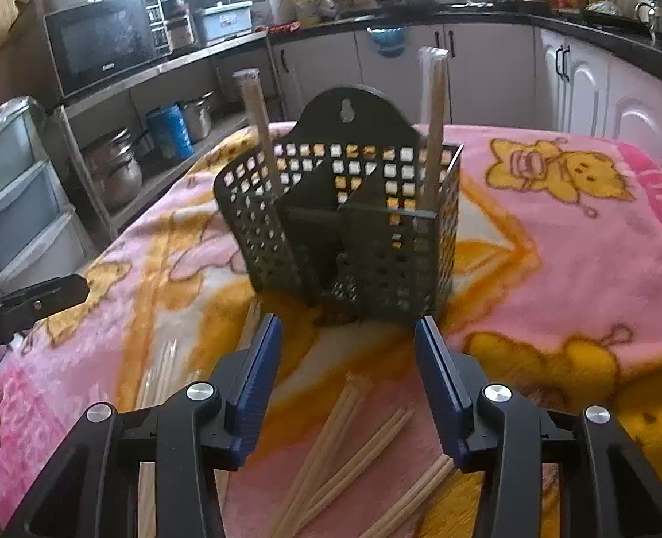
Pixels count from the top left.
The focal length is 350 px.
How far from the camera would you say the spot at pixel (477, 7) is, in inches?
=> ~49.1 in
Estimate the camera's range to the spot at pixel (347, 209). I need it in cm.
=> ~21.2 cm
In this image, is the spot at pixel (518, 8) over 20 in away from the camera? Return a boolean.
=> True
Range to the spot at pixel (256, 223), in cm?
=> ~26.6 cm
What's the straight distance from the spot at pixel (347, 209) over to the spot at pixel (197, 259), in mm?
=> ~240 mm
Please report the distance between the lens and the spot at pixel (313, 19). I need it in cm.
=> ~168.5 cm
